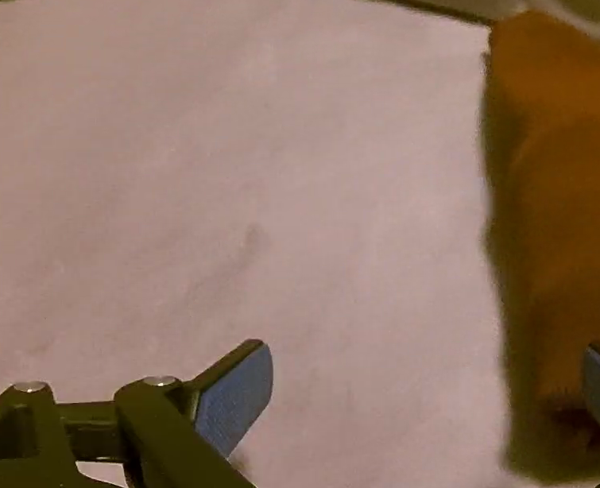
the lilac bed at column 105, row 199/pixel column 477, row 54 closer to camera: lilac bed at column 105, row 199
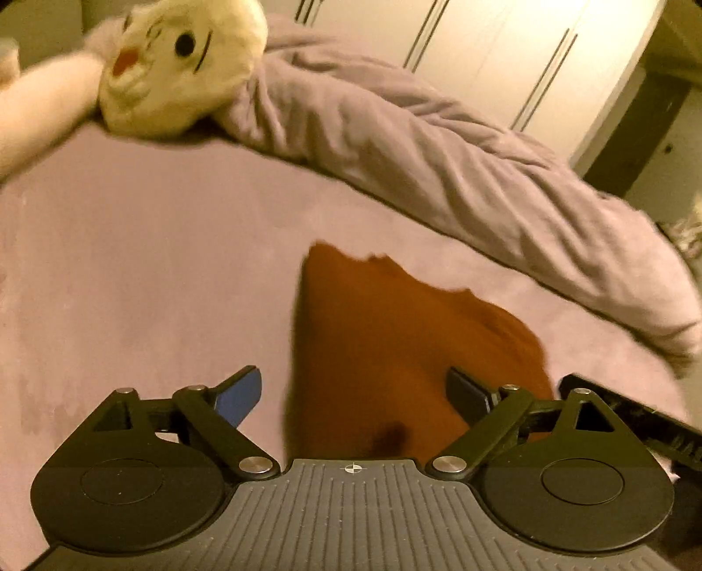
the plush toy at column 176, row 66/the bed sheet at column 154, row 264 closer to camera: bed sheet
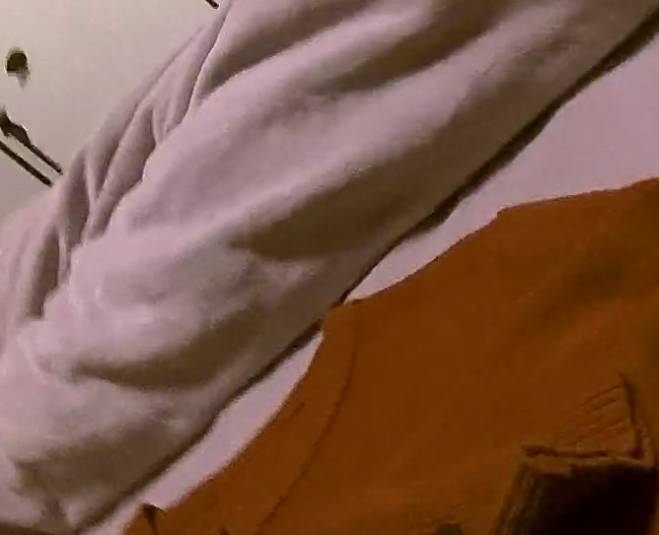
pixel column 471, row 89/the ribbed cuff at column 580, row 484 closer to camera: ribbed cuff at column 580, row 484
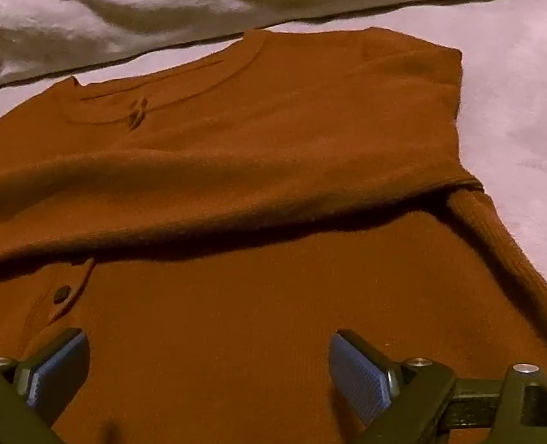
pixel column 456, row 290/the rust-brown cardigan at column 202, row 251 closer to camera: pixel column 456, row 290
